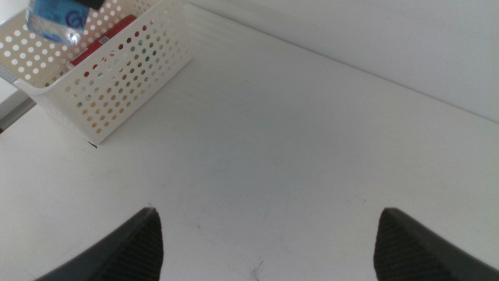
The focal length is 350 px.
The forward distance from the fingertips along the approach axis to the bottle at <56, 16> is 34.7 centimetres.
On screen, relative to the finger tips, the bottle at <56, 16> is higher.
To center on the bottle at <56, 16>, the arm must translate left.
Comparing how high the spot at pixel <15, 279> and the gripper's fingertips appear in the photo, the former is lower.
